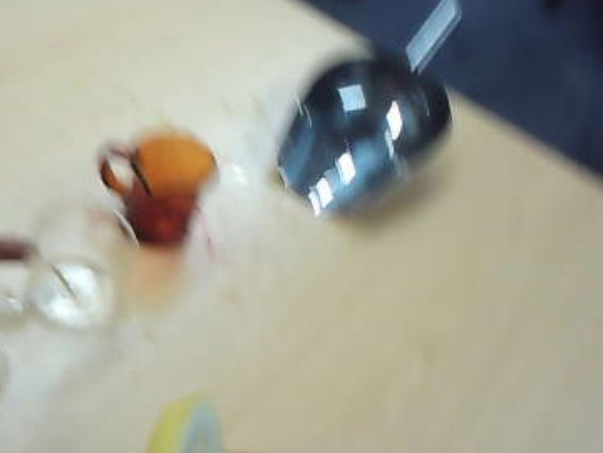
How far is the surface at (463, 171) from me, looking through this camera?
It's about 27.1 in away.
Farther one, the surface at (12, 103) or the surface at (4, 415)?
It would be the surface at (12, 103).
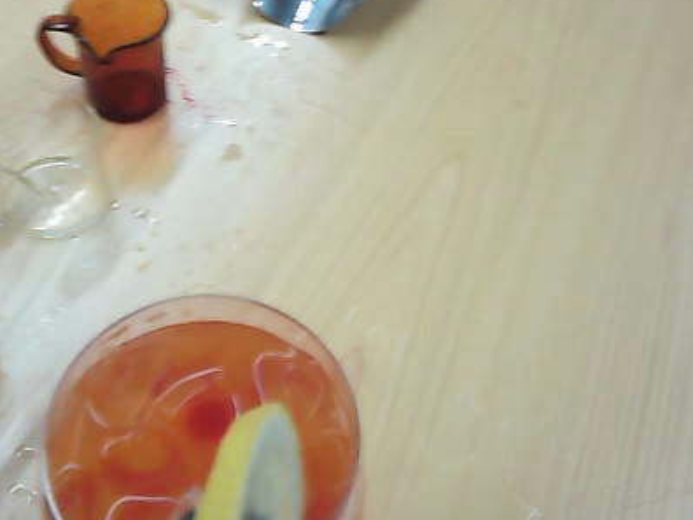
How far is the surface at (37, 119) from me, looking through this camera?
It's about 18.3 in away.
Farther one, the lemon slice at (245, 498) or the surface at (490, 184)?
It would be the surface at (490, 184).
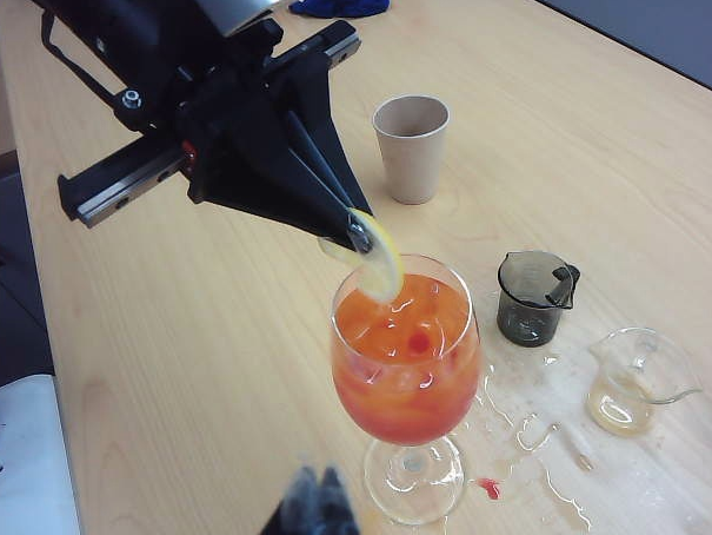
How far is the slice at (381, 263) from me, looking through this camera?
It's about 9.5 in away.
Farther one, the surface at (438, 377) or the surface at (159, 434)?
It would be the surface at (159, 434).
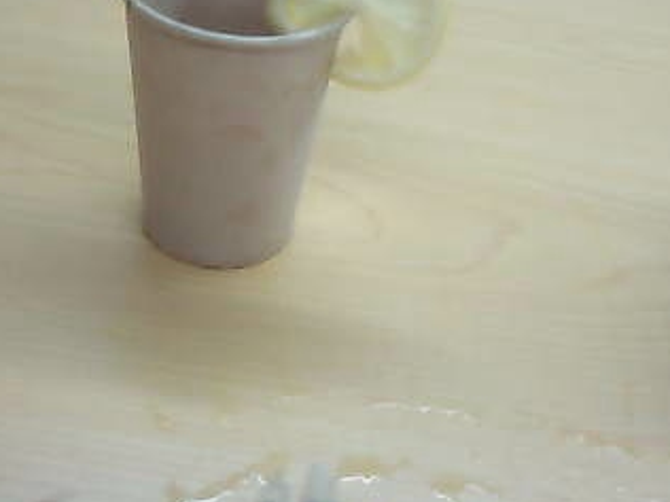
How far is the beige paper cup at (219, 104) from me, looking through this camera?
It's about 11.1 in away.
Farther one, the surface at (79, 498) or the surface at (283, 278)?
It would be the surface at (283, 278).
